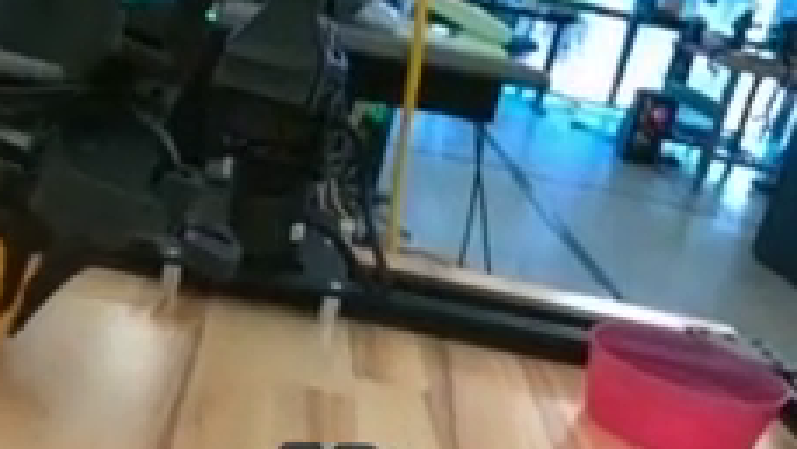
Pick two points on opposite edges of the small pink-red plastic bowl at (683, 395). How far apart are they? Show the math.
Real size ≈ 10.5 cm
Opposite edges: (587, 376), (775, 414)
Size in pixels = √((775 − 587)² + (414 − 376)²) = 192 px
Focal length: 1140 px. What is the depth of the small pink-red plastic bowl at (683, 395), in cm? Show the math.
Depth = focal length × real size ÷ size in pixels = 1140 × 10.5 ÷ 192 = 62.3 cm
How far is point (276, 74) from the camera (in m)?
0.701
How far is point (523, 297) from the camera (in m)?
0.832
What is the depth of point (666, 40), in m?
5.523
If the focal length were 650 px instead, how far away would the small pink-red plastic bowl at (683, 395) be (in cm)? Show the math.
Depth = focal length × real size ÷ size in pixels = 650 × 10.5 ÷ 192 = 35.5 cm
